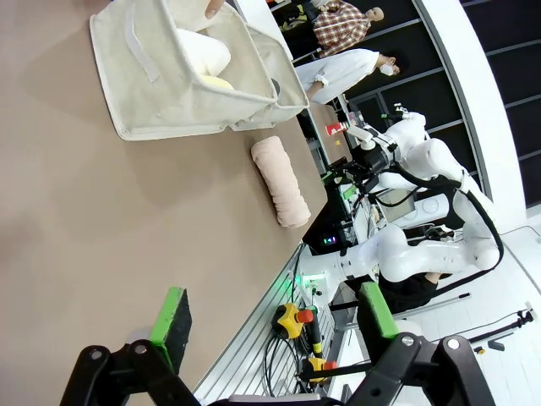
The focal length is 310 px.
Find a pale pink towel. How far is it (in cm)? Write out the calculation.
Pixel: (269, 156)
Edge pixels: (263, 140), (298, 226)
Span in the image = √((298 − 263)² + (226 − 140)²) = 93 px
True span ≈ 20.7 cm
Distance = focal length × true span / span in the image = 310 × 20.7 / 93 = 69.0 cm
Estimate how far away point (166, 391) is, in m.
0.076
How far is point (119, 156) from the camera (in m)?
0.353
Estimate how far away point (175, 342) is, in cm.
11.2
